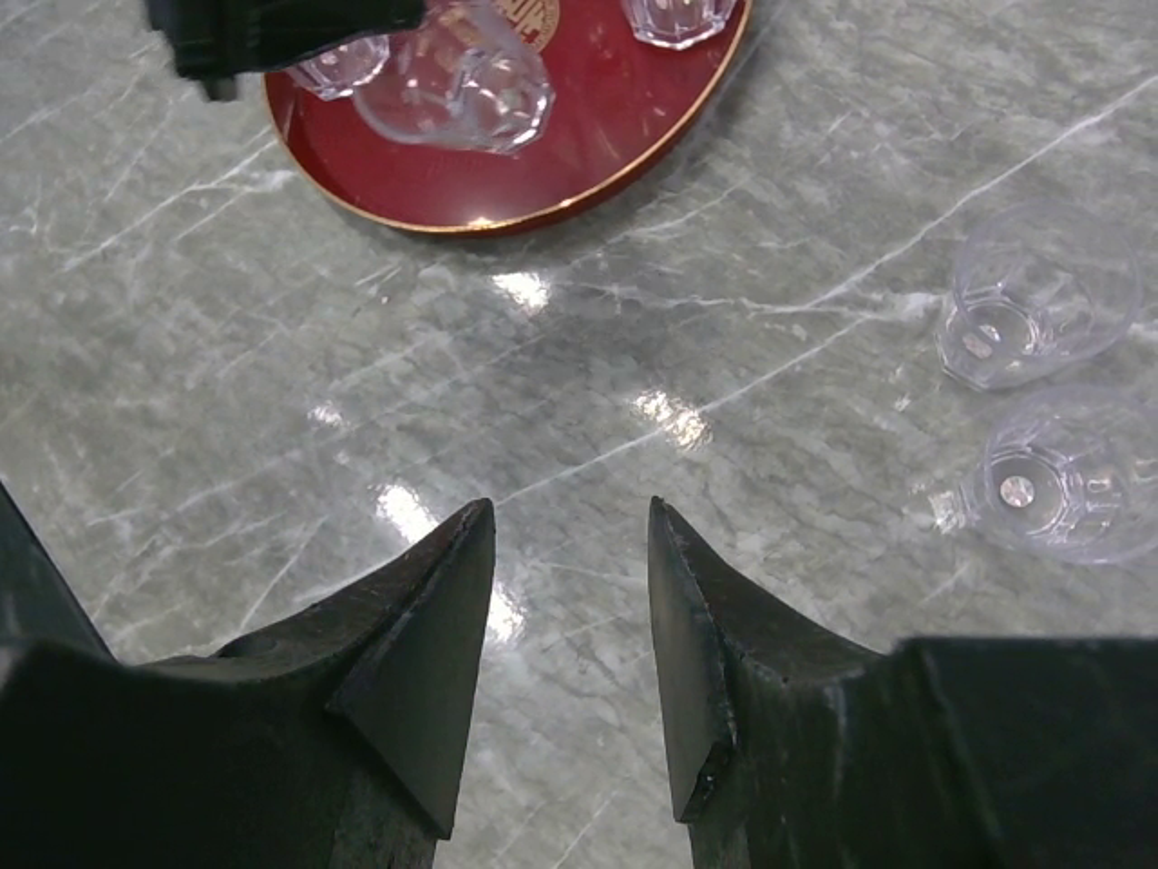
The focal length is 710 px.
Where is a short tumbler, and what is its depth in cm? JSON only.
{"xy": [1046, 285], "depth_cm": 32.9}
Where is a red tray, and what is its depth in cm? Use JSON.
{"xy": [628, 98], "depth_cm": 39.7}
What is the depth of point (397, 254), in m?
0.41
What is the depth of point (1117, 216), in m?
0.33
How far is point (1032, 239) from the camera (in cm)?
33.5
